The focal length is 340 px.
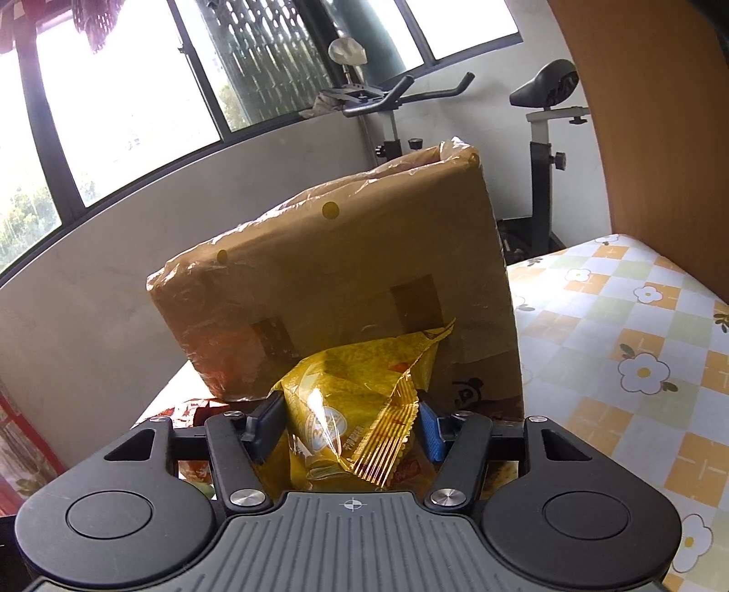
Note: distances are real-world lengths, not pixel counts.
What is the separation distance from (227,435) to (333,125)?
163.9 centimetres

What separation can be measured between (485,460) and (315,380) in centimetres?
7.4

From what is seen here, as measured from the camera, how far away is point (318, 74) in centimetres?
154.1

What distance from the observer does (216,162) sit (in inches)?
45.53

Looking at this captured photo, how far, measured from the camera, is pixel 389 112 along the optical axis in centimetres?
106.3

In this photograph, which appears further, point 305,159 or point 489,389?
point 305,159

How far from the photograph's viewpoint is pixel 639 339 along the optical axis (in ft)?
0.836

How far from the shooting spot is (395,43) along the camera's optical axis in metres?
1.242

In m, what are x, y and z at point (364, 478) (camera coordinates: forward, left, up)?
(0.099, -0.005, -0.051)

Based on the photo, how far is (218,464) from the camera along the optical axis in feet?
0.223

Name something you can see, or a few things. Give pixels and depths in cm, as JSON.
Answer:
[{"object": "plastic-wrapped brown cardboard box", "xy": [346, 278], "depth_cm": 21.6}, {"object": "yellow foil snack bag", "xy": [356, 415], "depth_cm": 11.5}]

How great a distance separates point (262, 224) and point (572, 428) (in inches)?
11.19

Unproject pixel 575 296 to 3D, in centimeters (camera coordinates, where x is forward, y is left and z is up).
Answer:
(36.4, -28.5, 2.6)

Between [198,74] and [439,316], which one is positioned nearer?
[439,316]

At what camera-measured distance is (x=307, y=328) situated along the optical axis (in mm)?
242

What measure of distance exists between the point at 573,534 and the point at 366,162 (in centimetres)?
171.2

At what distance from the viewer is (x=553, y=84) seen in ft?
1.846

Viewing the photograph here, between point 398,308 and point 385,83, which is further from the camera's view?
point 385,83
